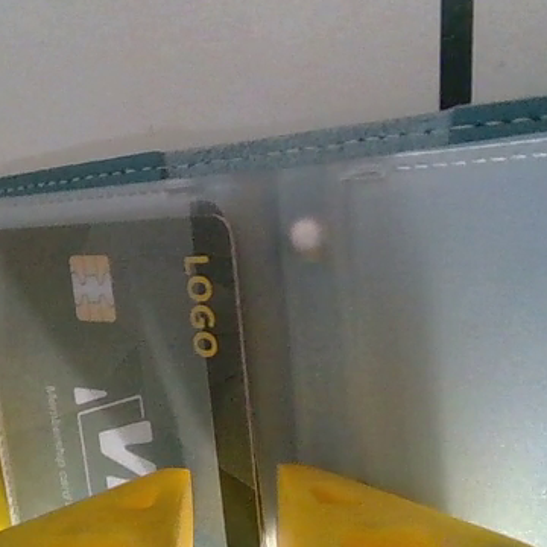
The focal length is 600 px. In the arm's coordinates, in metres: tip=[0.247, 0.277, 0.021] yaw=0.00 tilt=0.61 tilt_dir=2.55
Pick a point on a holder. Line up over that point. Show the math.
Holder: at (523, 284)
Spot straight below the gripper: (248, 483)
Offset right in the picture ≈ 0.039 m
Offset up in the picture ≈ 0.034 m
Picture right, in the arm's axes = (cos(yaw), sin(yaw)) = (cos(0.00), sin(0.00)) = (1.000, 0.000)
Picture up, in the arm's axes = (-sin(yaw), cos(yaw)) = (0.000, 1.000)
Move = offset right · picture right + offset up · picture up = 0.039 · (1.000, 0.000) + 0.034 · (0.000, 1.000) = (0.039, 0.034) m
New position = tip + move = (0.247, 0.277) + (0.039, 0.034) = (0.286, 0.311) m
Length of the move = √(0.039² + 0.034²) = 0.052 m
Lined up before the move (within 0.02 m)? 0.052 ≥ 0.02, so no
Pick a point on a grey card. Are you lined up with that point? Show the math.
Grey card: at (113, 345)
Spot straight below the gripper: (248, 483)
Offset right in the picture ≈ -0.023 m
Offset up in the picture ≈ 0.022 m
Picture right, in the arm's axes = (cos(yaw), sin(yaw)) = (cos(0.00), sin(0.00)) = (1.000, 0.000)
Picture up, in the arm's axes = (-sin(yaw), cos(yaw)) = (0.000, 1.000)
Move = offset right · picture right + offset up · picture up = -0.023 · (1.000, 0.000) + 0.022 · (0.000, 1.000) = (-0.023, 0.022) m
New position = tip + move = (0.247, 0.277) + (-0.023, 0.022) = (0.224, 0.299) m
Length of the move = √((-0.023)² + 0.022²) = 0.032 m
Lined up (within 0.02 m)? 0.032 ≥ 0.02, so no
